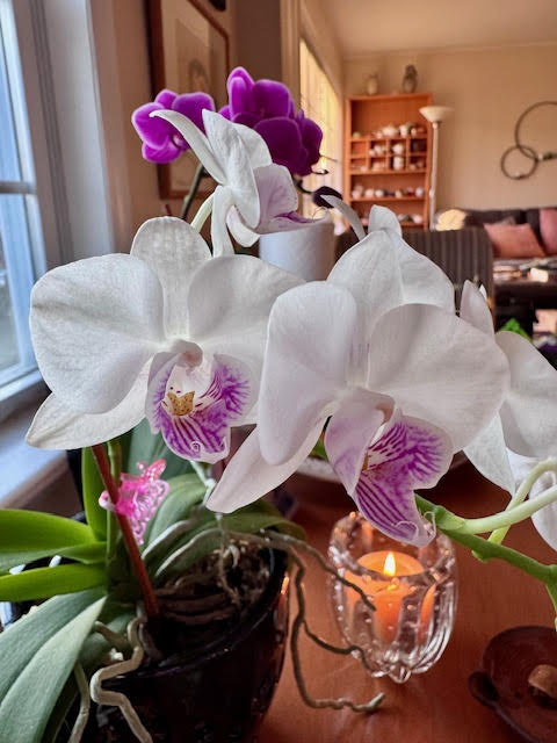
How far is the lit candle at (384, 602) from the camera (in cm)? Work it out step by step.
Edges: (375, 551), (419, 632)
Physical size ≈ 7.9 cm
Apparent size = √((419 - 375)² + (632 - 551)²) = 92 px
Focal length ≈ 600 px
Depth = focal length · physical size / apparent size = 600 · 7.9 / 92 = 51.5 cm
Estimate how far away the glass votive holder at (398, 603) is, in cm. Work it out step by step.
Edges: (374, 527), (374, 677)
Physical size ≈ 12.9 cm
Apparent size = 677 - 527 = 150 px
Depth = focal length · physical size / apparent size = 600 · 12.9 / 150 = 51.6 cm
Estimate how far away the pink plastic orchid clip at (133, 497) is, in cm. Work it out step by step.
Edges: (111, 511), (164, 459)
Physical size ≈ 4.6 cm
Apparent size = √((164 - 111)² + (511 - 459)²) = 74 px
Depth = focal length · physical size / apparent size = 600 · 4.6 / 74 = 37.3 cm
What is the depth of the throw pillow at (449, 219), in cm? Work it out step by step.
Edges: (434, 219), (465, 219)
Physical size ≈ 17.3 cm
Apparent size = 465 - 434 = 31 px
Depth = focal length · physical size / apparent size = 600 · 17.3 / 31 = 334.8 cm
